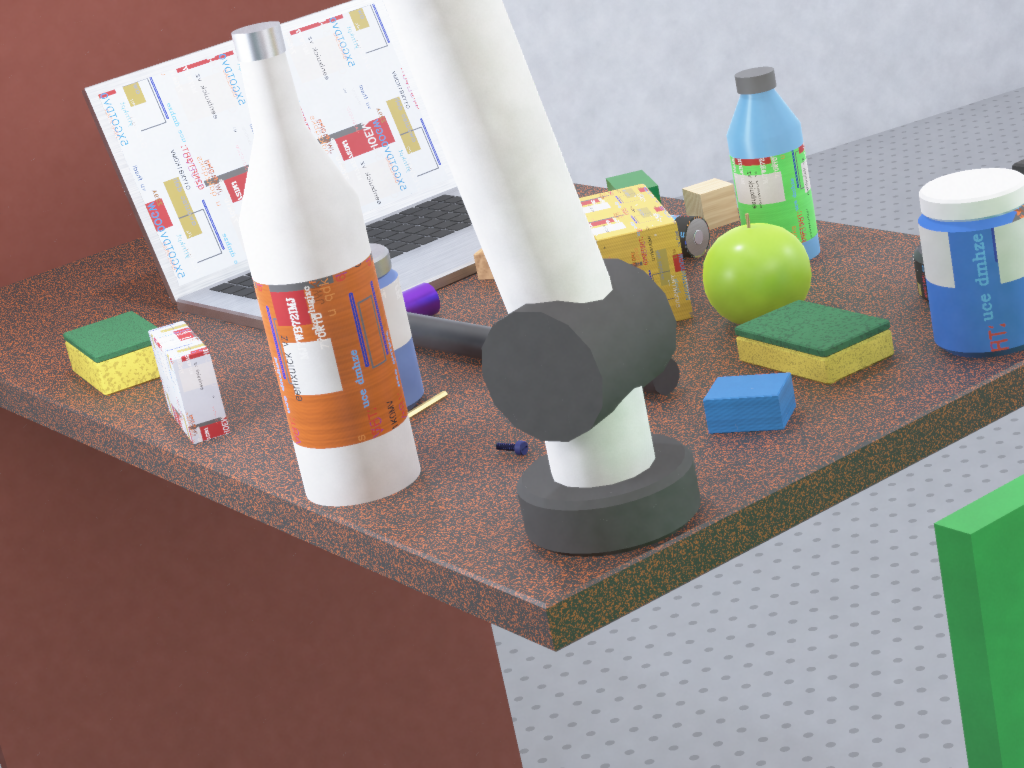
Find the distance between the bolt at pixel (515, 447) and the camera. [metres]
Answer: 1.39
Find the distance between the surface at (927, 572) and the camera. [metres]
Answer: 2.94
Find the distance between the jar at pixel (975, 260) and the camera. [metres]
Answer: 1.37
